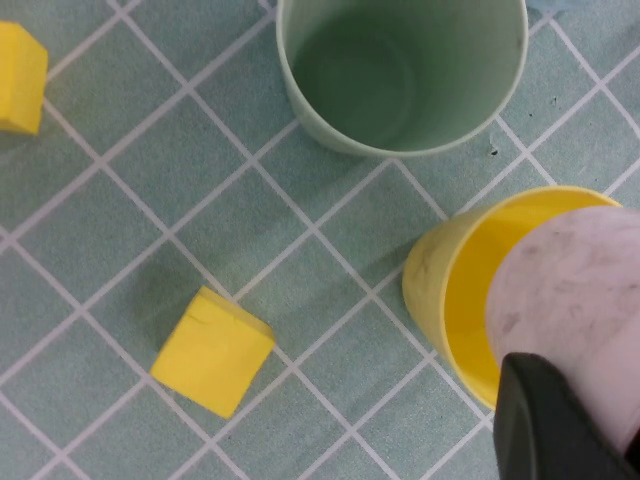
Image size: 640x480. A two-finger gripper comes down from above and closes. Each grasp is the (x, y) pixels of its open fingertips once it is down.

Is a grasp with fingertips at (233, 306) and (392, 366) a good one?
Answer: No

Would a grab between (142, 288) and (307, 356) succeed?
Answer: Yes

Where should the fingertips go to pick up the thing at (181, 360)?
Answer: [[153, 309], [272, 378]]

